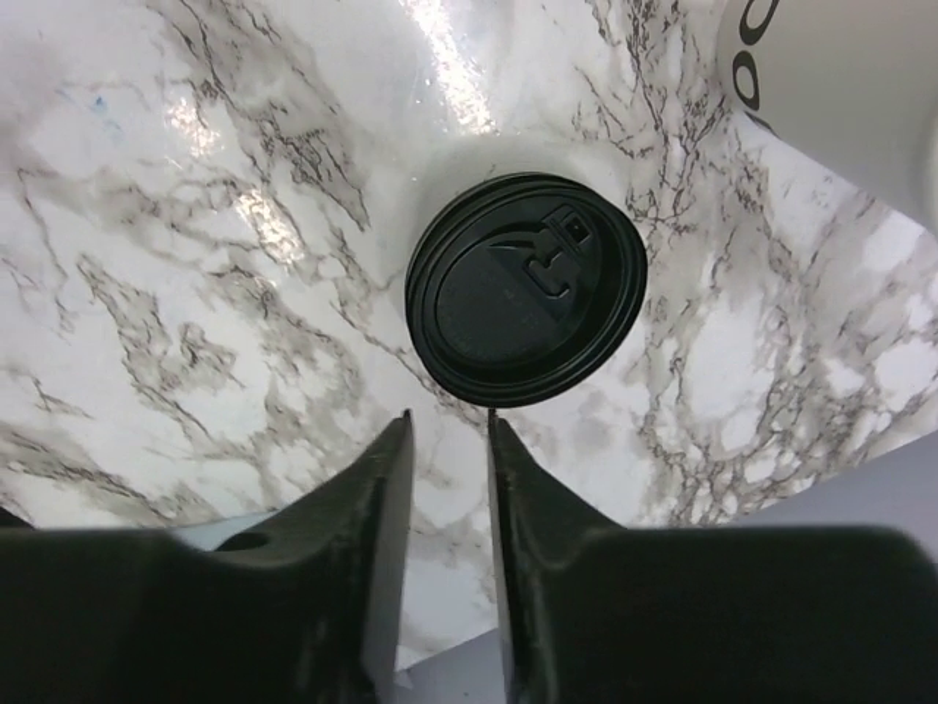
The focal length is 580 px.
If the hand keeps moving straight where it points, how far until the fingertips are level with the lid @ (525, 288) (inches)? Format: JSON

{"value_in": 3.2}

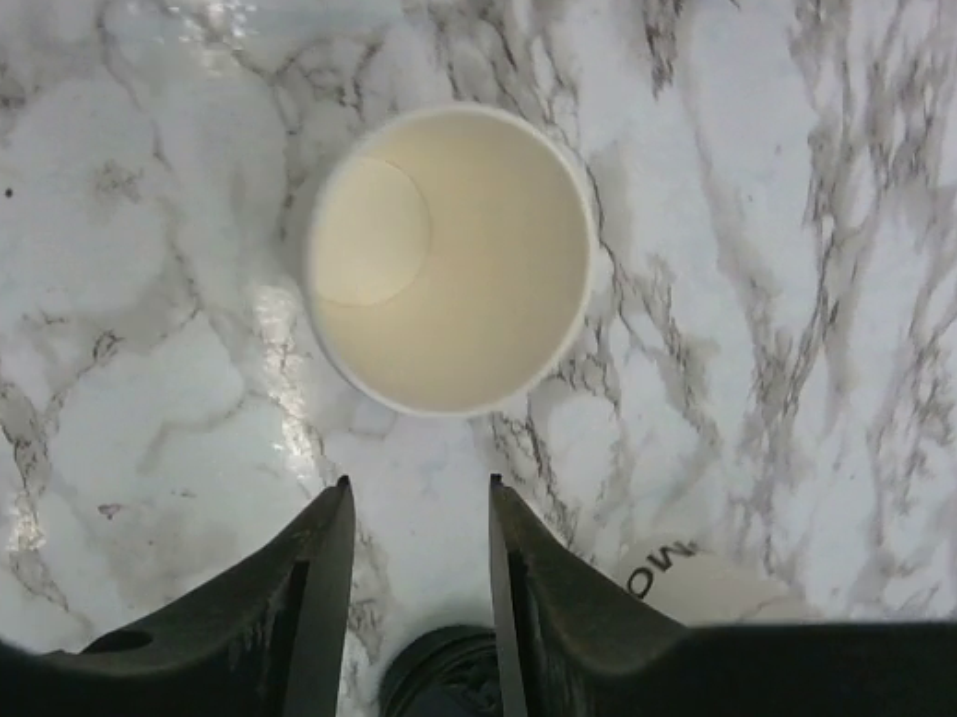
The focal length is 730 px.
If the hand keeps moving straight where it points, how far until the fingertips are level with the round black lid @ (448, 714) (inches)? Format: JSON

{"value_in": 1.5}

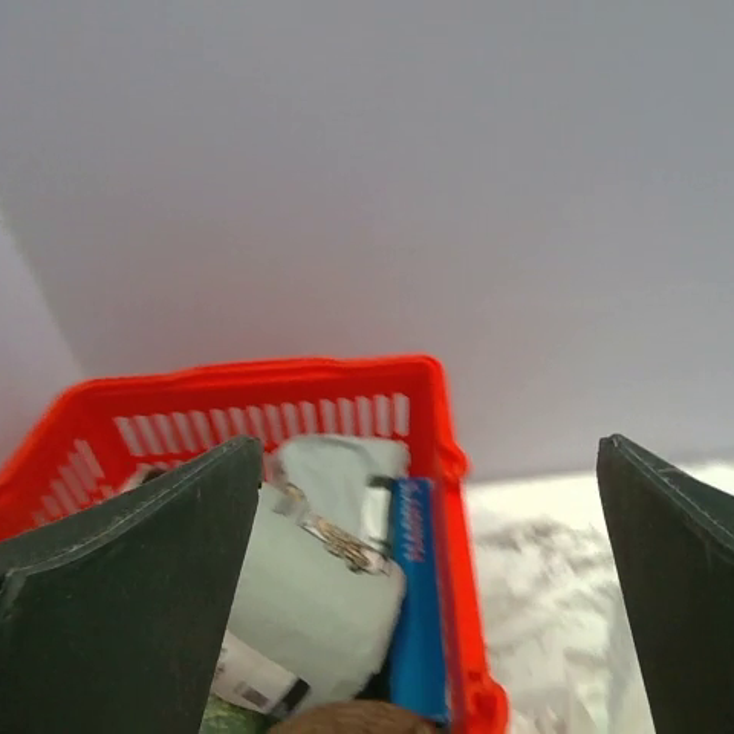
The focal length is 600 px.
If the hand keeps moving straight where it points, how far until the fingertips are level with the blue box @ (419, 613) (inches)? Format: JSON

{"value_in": 1.7}

